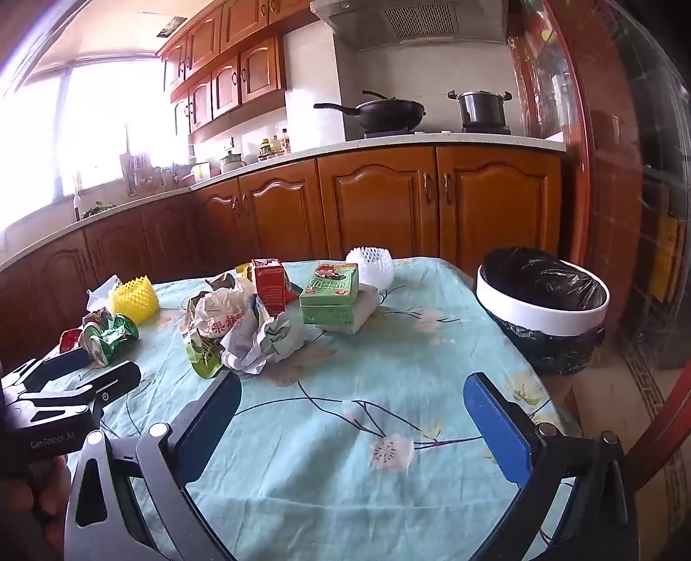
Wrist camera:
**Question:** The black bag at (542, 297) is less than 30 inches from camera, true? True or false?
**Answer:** True

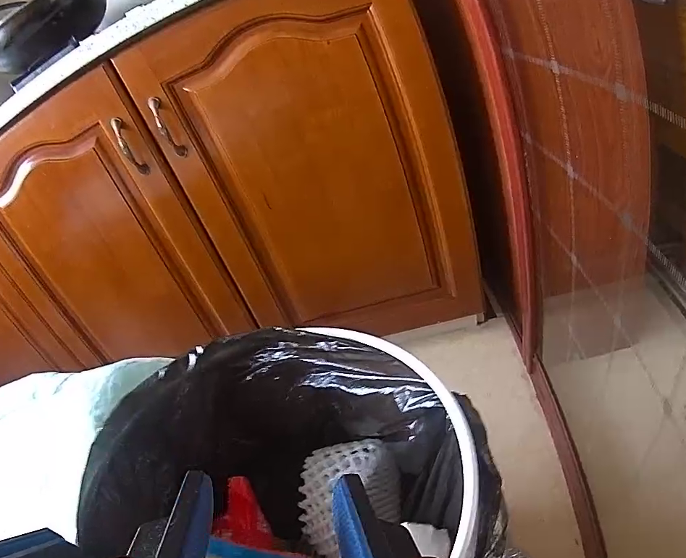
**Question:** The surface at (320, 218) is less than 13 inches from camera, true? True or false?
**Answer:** False

